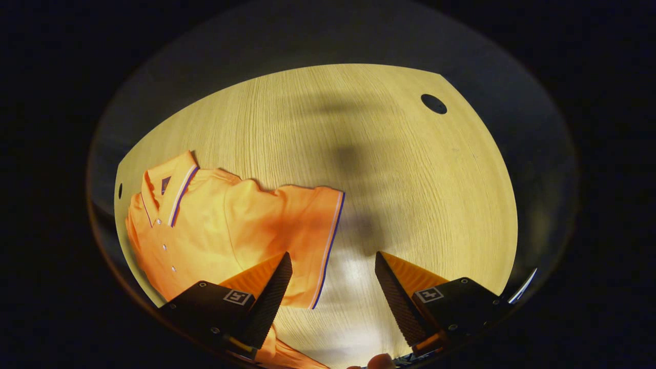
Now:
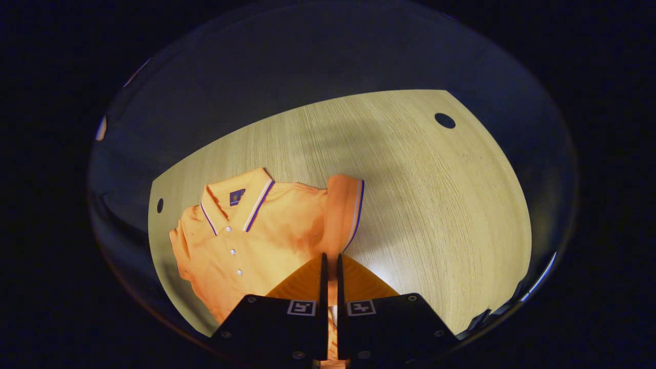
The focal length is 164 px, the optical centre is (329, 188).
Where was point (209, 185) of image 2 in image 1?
[148, 170]
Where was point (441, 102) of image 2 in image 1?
[431, 84]
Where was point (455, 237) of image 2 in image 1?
[426, 261]
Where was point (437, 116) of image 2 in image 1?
[425, 97]
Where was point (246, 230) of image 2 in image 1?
[171, 225]
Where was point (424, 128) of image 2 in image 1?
[404, 109]
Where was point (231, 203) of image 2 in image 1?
[162, 191]
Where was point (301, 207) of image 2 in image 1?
[218, 200]
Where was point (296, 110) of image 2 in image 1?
[247, 82]
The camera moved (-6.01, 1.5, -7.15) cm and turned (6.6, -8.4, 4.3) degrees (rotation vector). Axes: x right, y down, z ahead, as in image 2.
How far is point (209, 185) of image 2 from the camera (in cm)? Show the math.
Same point in image 1: (148, 170)
Lens distortion: too large to triangulate
Estimated depth ≈ 29.3 cm
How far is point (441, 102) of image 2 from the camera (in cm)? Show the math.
Same point in image 1: (431, 84)
Lens distortion: too large to triangulate
Estimated depth ≈ 28.5 cm
